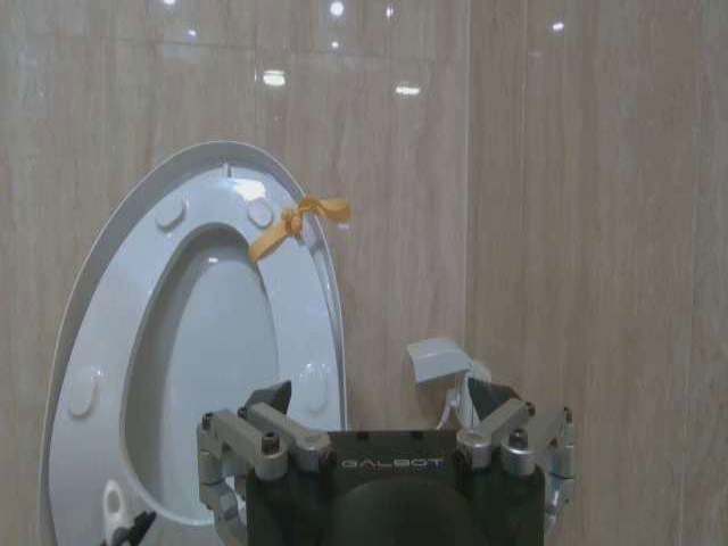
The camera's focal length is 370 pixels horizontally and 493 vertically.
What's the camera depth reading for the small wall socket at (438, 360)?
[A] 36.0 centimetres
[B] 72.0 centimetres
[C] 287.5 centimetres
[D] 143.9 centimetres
B
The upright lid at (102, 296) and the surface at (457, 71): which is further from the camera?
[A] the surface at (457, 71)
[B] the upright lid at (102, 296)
A
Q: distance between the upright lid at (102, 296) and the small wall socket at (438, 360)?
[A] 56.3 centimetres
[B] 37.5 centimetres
A
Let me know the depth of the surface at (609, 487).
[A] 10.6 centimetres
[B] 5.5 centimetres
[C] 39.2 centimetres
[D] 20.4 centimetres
C
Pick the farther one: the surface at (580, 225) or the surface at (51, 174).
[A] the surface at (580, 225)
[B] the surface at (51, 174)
B
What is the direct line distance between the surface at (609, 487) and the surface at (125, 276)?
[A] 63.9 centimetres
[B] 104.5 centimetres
A
